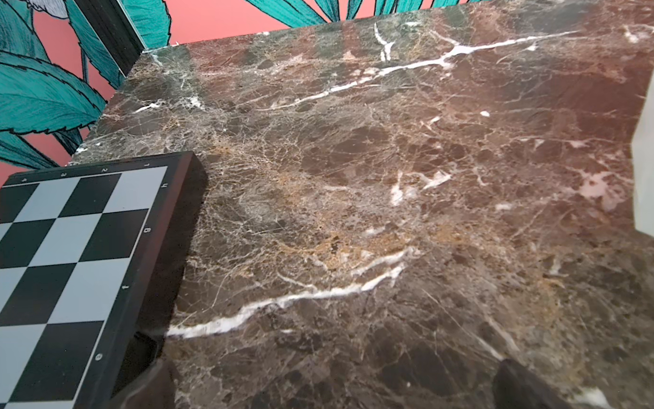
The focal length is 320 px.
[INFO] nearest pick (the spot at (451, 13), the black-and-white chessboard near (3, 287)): The black-and-white chessboard near (3, 287).
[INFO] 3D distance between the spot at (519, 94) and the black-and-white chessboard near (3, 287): 35 cm.
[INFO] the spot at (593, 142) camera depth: 21 cm.
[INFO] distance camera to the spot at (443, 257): 18 cm.
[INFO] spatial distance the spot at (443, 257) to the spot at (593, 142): 13 cm.
